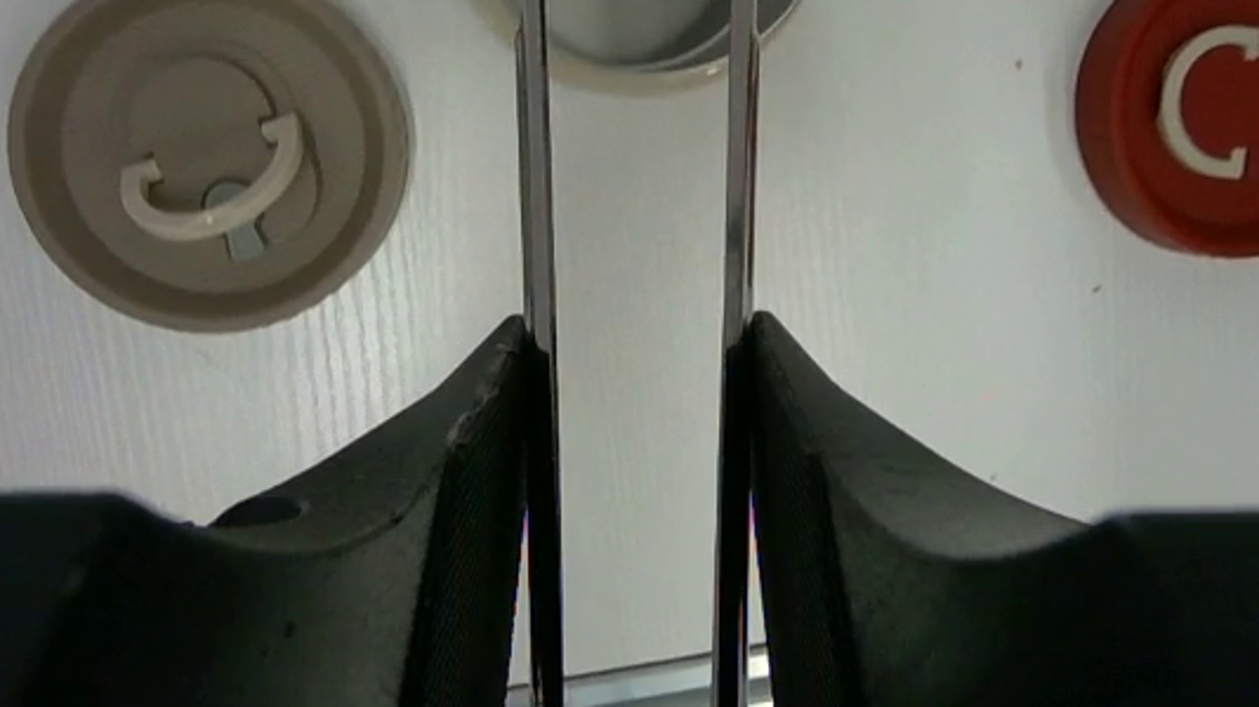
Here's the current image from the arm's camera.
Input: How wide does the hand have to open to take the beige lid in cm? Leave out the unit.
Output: 11.3
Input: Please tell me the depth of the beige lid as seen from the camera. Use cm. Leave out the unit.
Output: 28.4
